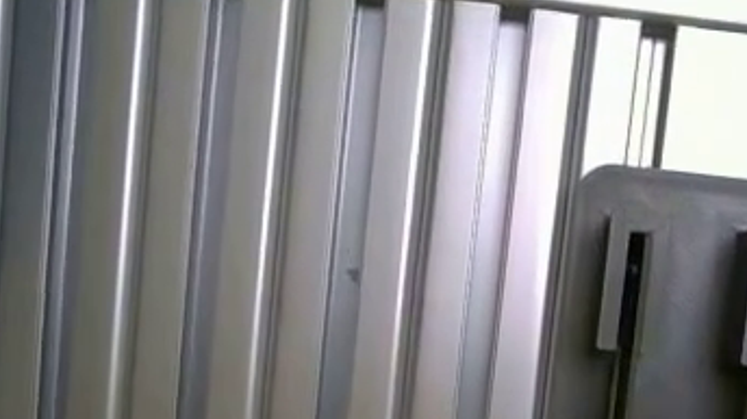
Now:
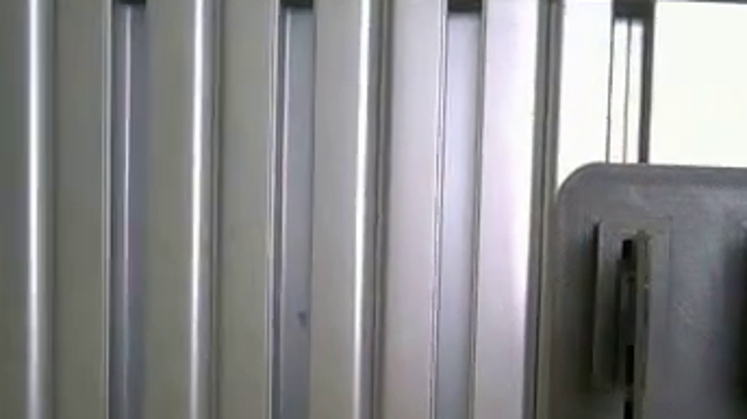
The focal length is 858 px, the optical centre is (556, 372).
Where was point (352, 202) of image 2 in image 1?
[404, 179]
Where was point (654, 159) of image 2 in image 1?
[664, 164]
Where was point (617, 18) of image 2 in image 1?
[644, 38]
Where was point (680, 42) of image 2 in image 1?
[697, 63]
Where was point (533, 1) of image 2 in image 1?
[573, 17]
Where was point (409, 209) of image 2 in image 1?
[452, 189]
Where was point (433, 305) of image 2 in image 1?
[466, 272]
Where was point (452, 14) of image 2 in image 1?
[503, 23]
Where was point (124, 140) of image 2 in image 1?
[212, 109]
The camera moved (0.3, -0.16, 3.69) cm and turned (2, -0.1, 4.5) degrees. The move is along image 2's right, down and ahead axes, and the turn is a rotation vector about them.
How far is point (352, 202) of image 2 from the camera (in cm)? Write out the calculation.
Match in image 1: (404, 179)
Lens distortion: small
Corrected for the turn = (404, 179) rotated by (-2, 0.1, -4.5) degrees = (393, 223)
Disparity in x = 393 - 352 = 41 px
Pixels from centre = 393 - 556 = -163 px
Depth = (focal length * move right - pixels from centre * move ahead) / disparity = (858 * 0.3 - (-163) * 3.69) / 41 = (257.4 - (-601.47)) / 41 = 858.87 / 41 = 20.9 cm
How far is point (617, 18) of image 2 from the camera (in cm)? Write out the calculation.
Match in image 1: (644, 38)
Lens distortion: small
Corrected for the turn = (644, 38) rotated by (-2, 0.1, -4.5) degrees = (619, 66)
Disparity in y = 66 - 18 = 48 px
Pixels from centre = 66 - 372 = -306 px
Depth = (focal length * move down - pixels from centre * move ahead) / disparity = (858 * (-0.16) - (-306) * 3.69) / 48 = (-137.28 - (-1129.14)) / 48 = 991.86 / 48 = 20.7 cm
